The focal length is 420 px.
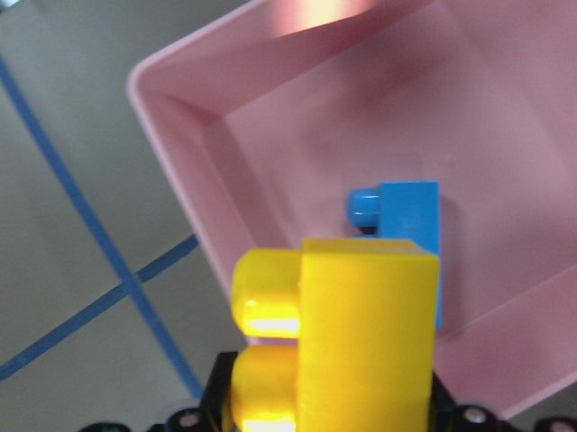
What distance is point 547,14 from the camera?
0.288m

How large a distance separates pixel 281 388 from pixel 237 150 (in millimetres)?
194

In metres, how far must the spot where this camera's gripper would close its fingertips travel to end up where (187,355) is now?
0.163

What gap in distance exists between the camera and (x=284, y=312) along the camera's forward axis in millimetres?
126

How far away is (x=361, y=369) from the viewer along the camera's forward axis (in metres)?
0.119

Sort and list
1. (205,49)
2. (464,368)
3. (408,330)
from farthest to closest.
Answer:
(464,368) > (205,49) > (408,330)

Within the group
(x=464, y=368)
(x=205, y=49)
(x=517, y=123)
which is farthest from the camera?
(x=517, y=123)

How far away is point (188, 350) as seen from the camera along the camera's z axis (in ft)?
0.964

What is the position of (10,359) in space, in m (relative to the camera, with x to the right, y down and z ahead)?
(-0.203, 0.104, 0.298)

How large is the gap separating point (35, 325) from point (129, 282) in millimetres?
75

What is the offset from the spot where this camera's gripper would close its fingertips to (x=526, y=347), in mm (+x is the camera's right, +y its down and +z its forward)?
(117, 15, 68)

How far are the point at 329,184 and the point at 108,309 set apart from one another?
0.180m

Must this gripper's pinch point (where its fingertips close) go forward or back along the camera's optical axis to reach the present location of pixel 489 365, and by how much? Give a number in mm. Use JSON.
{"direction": "forward", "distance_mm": 71}

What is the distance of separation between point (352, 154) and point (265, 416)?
0.200 metres

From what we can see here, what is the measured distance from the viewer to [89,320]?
29.7 centimetres

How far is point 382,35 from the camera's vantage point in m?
0.291

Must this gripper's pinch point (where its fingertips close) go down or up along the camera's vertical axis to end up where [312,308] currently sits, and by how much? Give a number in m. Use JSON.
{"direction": "up", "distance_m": 0.032}

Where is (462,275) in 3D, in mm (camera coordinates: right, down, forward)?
(116, 42, 286)

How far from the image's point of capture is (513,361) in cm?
22.4

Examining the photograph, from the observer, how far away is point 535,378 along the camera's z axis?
7.98 inches

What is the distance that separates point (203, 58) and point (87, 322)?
201 millimetres

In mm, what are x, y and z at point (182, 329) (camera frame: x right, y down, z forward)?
(-78, 81, 294)

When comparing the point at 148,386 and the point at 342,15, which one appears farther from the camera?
the point at 148,386

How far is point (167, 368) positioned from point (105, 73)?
21.8 cm

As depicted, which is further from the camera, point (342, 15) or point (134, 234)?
point (134, 234)

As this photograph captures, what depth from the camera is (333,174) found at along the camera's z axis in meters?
0.290
